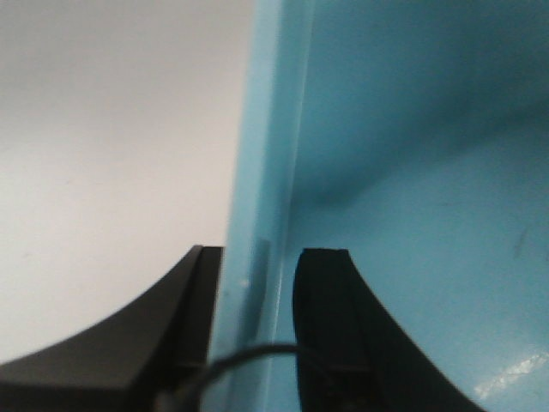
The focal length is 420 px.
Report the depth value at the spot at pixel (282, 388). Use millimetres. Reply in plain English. In this image, the depth of the spot at pixel (282, 388) is roughly 167 millimetres.
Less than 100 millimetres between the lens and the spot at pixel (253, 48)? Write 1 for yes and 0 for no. 0
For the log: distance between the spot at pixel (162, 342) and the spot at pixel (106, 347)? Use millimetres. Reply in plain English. From the spot at pixel (162, 342) to the spot at pixel (106, 347) it is 8 millimetres.
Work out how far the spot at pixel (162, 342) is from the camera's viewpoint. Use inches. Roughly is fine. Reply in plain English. From the viewpoint of this photo, the spot at pixel (162, 342) is 3 inches away.
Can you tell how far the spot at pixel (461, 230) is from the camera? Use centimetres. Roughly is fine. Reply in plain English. The spot at pixel (461, 230) has a depth from the camera of 16 centimetres.
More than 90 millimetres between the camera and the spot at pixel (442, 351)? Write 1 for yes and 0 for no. 1
